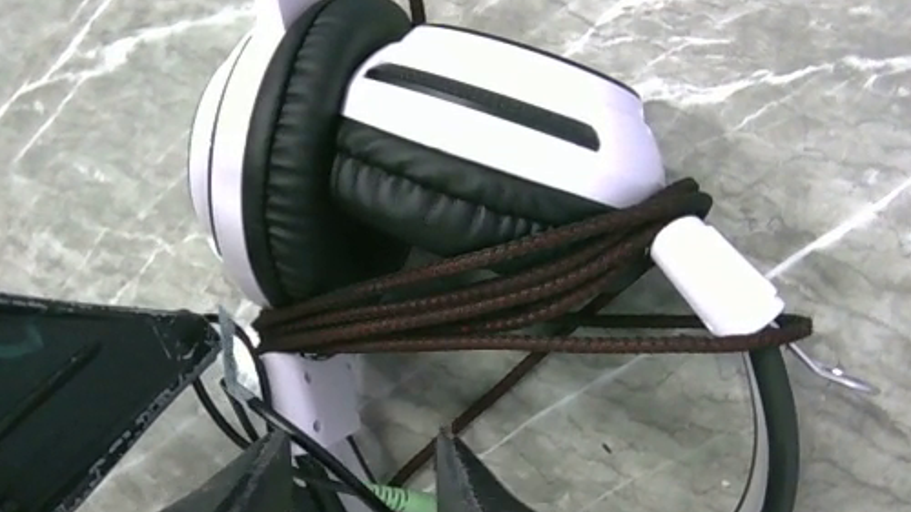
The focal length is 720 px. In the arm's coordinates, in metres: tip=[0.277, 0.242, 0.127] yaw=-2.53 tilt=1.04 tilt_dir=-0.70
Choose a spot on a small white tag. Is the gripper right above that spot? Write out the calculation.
Small white tag: at (718, 281)
Going straight down, the gripper lands at: (508, 445)
Offset right in the picture ≈ 0.071 m
Offset up in the picture ≈ 0.040 m
Picture right, in the arm's axes = (cos(yaw), sin(yaw)) = (cos(-2.53), sin(-2.53)) = (-0.819, -0.574)
Picture up, in the arm's axes = (-sin(yaw), cos(yaw)) = (0.574, -0.819)
Move = offset right × picture right + offset up × picture up = 0.071 × (-0.819, -0.574) + 0.040 × (0.574, -0.819) = (-0.035, -0.074) m
New position = tip + move = (0.277, 0.242) + (-0.035, -0.074) = (0.242, 0.168) m
Distance to move = √((-0.035)² + (-0.074)²) = 0.082 m
Lined up (within 0.02 m)? 0.082 ≥ 0.02, so no
